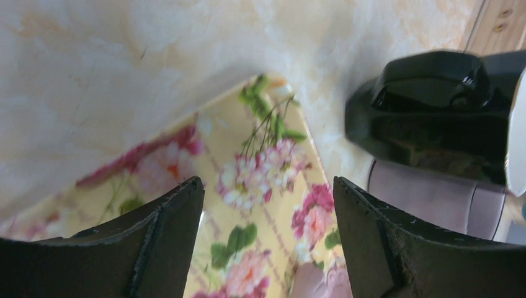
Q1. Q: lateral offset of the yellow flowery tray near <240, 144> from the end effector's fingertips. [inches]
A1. 0.7 to the left

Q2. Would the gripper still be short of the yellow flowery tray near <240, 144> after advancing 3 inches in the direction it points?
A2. No.

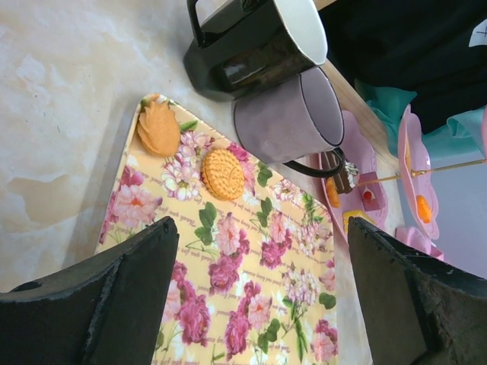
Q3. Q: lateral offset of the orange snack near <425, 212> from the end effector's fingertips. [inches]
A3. 9.0 to the right

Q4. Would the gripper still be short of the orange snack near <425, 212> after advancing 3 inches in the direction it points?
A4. Yes.

